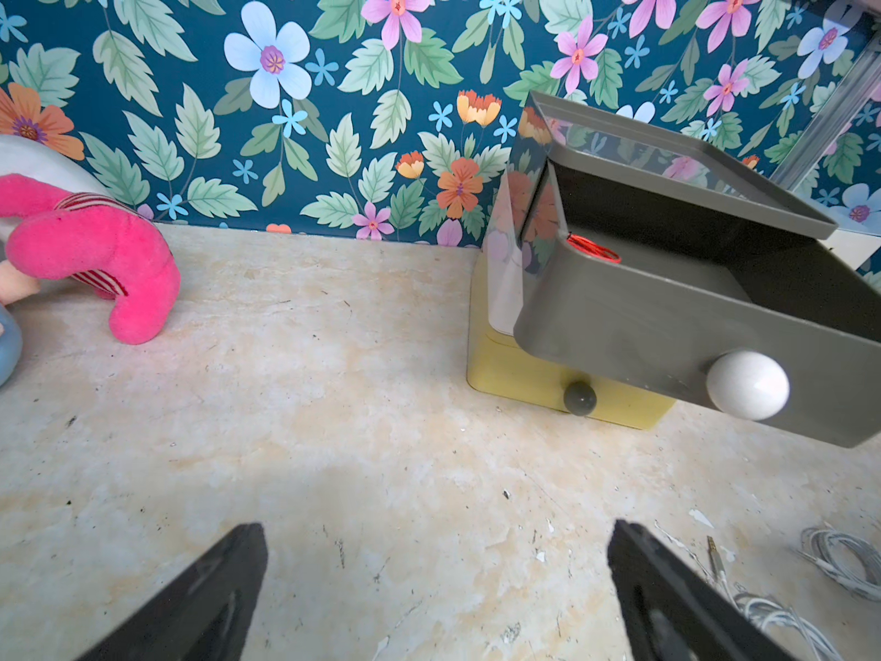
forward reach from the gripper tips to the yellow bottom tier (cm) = 23.0
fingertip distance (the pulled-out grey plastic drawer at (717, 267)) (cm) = 33.7
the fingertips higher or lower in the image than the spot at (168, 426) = lower
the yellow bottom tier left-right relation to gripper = right
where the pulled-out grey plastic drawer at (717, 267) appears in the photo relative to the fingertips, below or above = above
